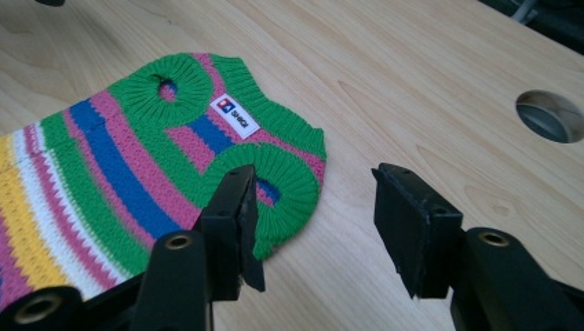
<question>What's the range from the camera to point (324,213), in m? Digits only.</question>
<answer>0.179</answer>
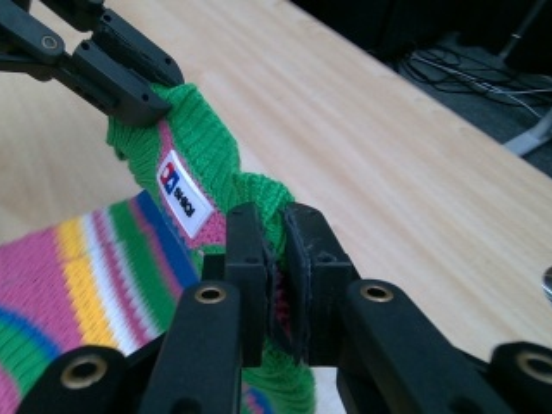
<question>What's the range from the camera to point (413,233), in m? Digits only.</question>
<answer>0.259</answer>
